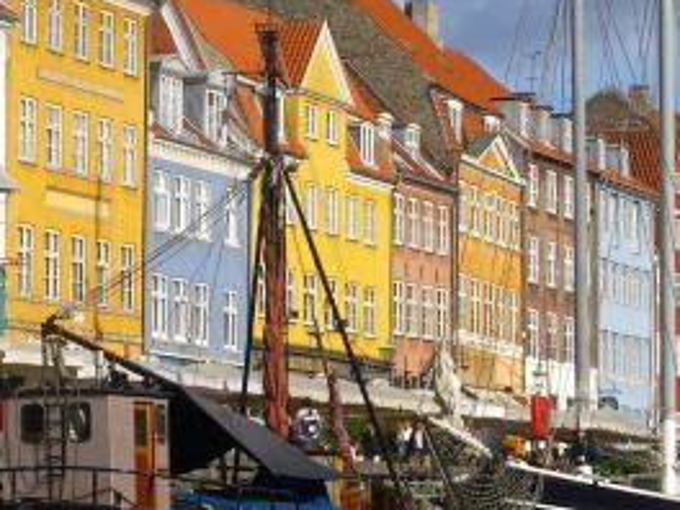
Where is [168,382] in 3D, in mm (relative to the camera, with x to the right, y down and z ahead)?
(-2697, 2008, 49264)

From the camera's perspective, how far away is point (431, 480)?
65062mm

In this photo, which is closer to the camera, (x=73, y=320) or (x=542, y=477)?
(x=542, y=477)

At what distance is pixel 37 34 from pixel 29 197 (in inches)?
155

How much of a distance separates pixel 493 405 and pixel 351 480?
57.3ft

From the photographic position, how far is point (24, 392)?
47331 millimetres

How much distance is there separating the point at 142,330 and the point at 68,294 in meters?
3.92

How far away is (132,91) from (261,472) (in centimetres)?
2600

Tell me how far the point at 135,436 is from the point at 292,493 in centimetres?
532

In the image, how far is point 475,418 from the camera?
72.1 meters

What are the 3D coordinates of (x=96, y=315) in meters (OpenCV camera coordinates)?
(-5.67, 1.41, 72.84)

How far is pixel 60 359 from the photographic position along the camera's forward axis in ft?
155

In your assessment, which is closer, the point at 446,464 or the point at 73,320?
the point at 446,464

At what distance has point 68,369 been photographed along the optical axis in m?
51.2

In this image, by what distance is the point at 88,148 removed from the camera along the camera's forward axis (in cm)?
7514

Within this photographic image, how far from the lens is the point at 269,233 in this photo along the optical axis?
56.7 m

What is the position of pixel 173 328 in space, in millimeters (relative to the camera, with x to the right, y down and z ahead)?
(-4198, 1857, 79048)

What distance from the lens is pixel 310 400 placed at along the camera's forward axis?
6760 cm

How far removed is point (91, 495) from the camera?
46.1 metres

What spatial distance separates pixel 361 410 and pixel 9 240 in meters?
8.94
